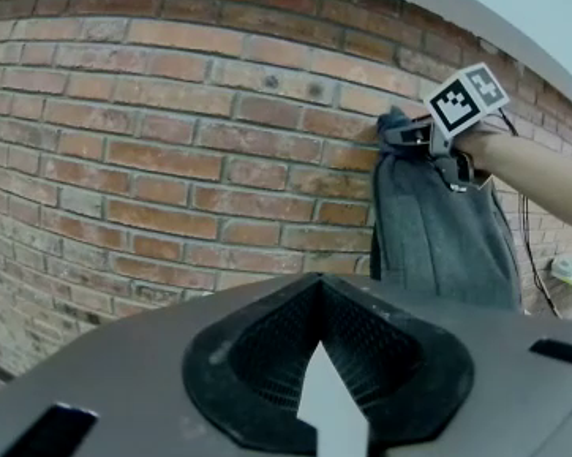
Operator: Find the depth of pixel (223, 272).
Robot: Approximately 505 millimetres.
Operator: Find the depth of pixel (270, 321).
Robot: Approximately 86 millimetres.
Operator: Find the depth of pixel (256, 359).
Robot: Approximately 82 millimetres.
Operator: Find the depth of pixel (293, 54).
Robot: Approximately 359 millimetres.
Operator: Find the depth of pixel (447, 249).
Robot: Approximately 306 millimetres.
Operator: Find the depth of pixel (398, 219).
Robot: Approximately 335 millimetres.
